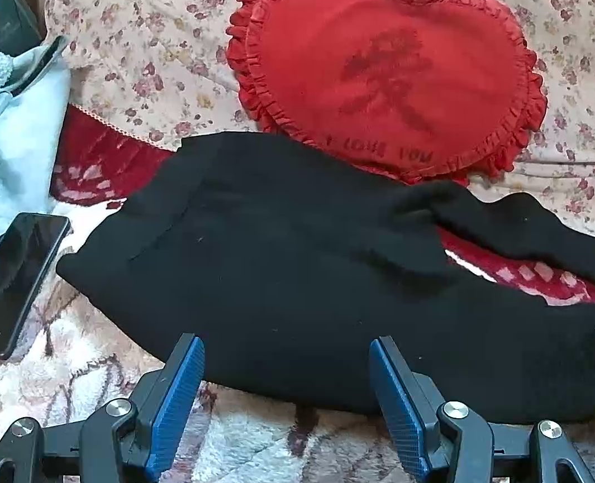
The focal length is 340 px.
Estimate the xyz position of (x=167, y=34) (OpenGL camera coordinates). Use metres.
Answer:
(-0.215, 0.356, -0.479)

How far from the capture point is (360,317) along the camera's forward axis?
0.713 feet

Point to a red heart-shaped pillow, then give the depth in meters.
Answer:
[389,68], 0.353 meters

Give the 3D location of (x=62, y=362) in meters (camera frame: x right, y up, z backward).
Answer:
(-0.165, -0.083, -0.191)

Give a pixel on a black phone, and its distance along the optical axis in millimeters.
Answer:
(10, 286), 227 millimeters

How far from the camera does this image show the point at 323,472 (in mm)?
161

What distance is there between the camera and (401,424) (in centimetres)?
8.0

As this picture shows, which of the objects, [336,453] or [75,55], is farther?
[75,55]

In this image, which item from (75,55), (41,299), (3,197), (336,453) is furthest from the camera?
(75,55)

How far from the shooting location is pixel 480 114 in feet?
1.20

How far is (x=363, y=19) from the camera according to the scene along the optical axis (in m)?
0.33

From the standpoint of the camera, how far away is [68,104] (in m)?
0.39

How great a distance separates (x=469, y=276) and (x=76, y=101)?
0.56 meters

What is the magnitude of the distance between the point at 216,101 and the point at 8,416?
1.618 feet

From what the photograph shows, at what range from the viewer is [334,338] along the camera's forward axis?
205 mm

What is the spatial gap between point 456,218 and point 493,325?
0.12m

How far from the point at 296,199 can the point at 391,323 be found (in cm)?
13.8

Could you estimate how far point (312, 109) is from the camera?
1.304 feet

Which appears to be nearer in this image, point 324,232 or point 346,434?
point 346,434
